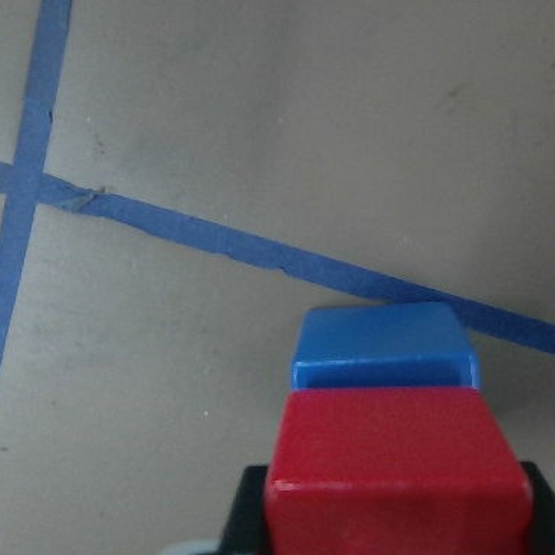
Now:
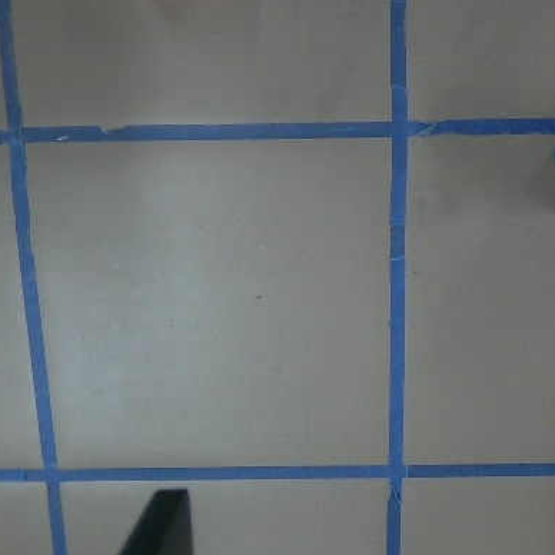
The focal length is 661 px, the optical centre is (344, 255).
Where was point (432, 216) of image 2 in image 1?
[55, 360]
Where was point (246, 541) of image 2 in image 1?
out of view
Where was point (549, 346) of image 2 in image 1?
out of view
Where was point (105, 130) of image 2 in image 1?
out of view
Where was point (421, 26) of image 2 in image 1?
[105, 2]
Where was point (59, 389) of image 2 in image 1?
out of view
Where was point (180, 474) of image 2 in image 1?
out of view
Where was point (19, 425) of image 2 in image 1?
out of view
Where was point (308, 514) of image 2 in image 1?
out of view
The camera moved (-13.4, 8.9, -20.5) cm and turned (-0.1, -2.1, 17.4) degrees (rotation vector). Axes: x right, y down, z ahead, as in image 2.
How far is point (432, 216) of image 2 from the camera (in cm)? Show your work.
Match in image 1: (55, 360)
Lens distortion: small
Without the rotation = (55, 360) rotated by (0.1, 2.1, -17.4) degrees = (127, 434)
Shift in x = 127 - 432 = -305 px
Pixels from centre = 127 - 344 = -217 px
Depth = (focal length * move right - pixels from centre * move ahead) / shift = (661 * (-13.4) - (-217) * (-20.5)) / (-305) = (-8857.4 - 4448.5) / (-305) = -13305.9 / (-305) = 43.6 cm
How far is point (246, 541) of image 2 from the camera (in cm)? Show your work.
Match in image 1: out of view, so can't triangulate
Depth by eye: about 48.6 cm
